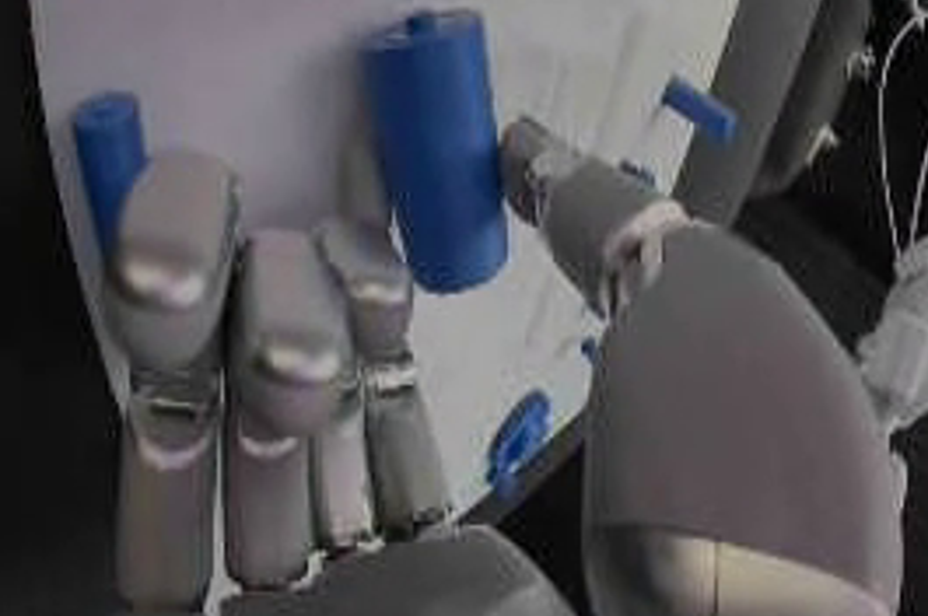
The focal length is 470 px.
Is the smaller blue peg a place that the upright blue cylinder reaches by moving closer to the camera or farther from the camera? closer
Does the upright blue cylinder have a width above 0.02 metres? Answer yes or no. yes
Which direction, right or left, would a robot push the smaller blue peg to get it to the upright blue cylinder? right
